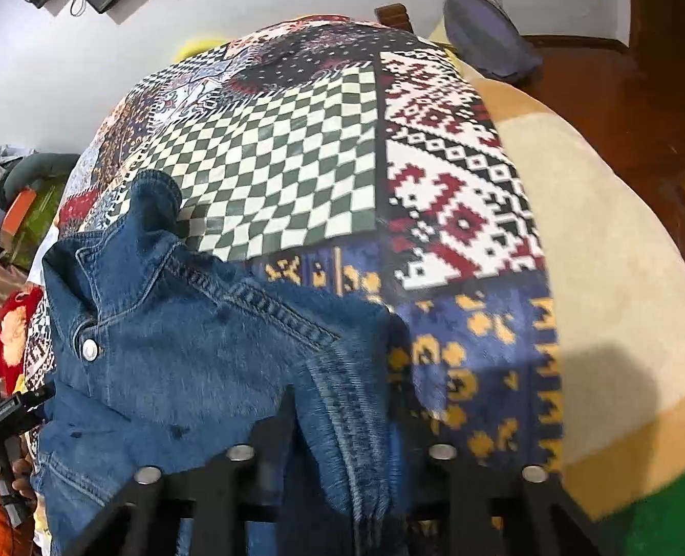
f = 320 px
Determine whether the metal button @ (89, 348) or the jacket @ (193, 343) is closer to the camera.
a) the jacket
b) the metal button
a
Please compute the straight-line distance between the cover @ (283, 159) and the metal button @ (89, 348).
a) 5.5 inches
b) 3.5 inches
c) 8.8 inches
c
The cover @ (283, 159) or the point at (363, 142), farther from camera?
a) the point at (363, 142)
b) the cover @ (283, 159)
b
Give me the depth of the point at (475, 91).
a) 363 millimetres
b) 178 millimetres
b
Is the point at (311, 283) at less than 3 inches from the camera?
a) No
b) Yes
a
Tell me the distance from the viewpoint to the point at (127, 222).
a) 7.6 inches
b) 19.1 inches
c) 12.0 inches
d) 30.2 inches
a
